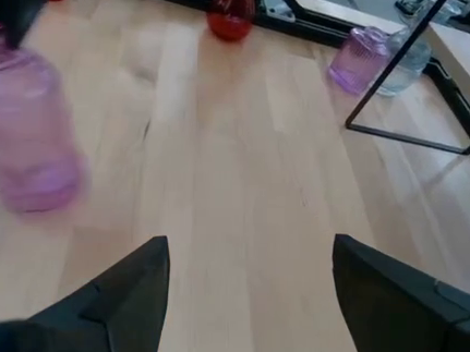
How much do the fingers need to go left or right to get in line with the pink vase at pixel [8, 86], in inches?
Probably 4.9 inches left.
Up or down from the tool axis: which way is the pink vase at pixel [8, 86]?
Shift up.
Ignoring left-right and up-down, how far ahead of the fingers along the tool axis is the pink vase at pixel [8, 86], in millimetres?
109 millimetres along the approach axis.
